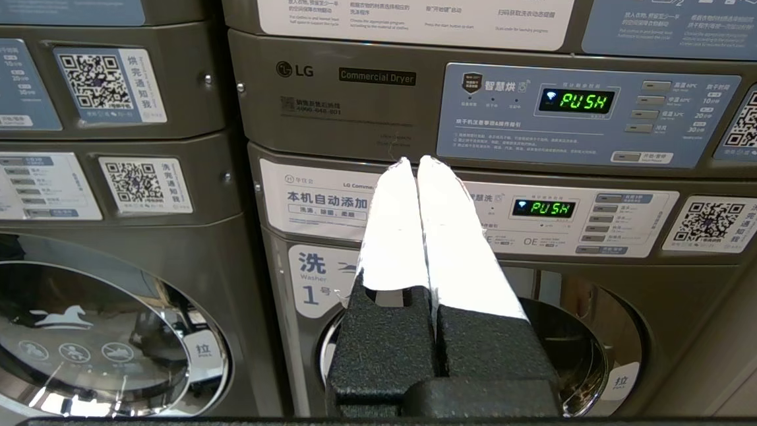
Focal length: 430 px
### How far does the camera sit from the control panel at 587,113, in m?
0.425 meters

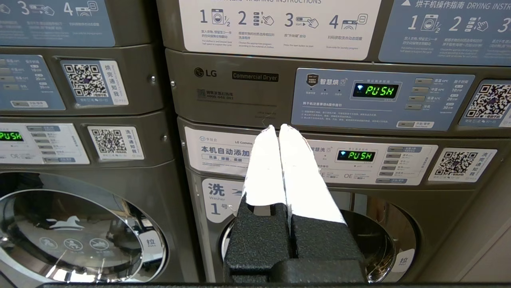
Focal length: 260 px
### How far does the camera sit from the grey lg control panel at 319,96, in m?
0.430 meters

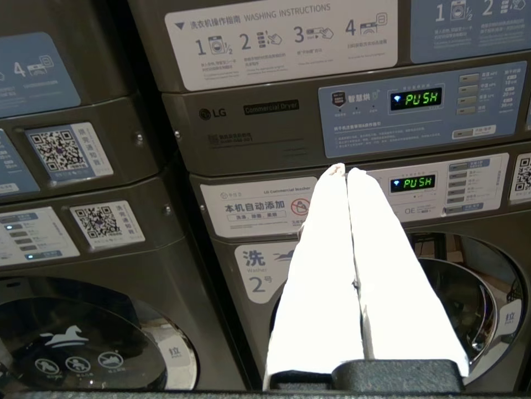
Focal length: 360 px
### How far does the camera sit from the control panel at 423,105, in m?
0.499 meters

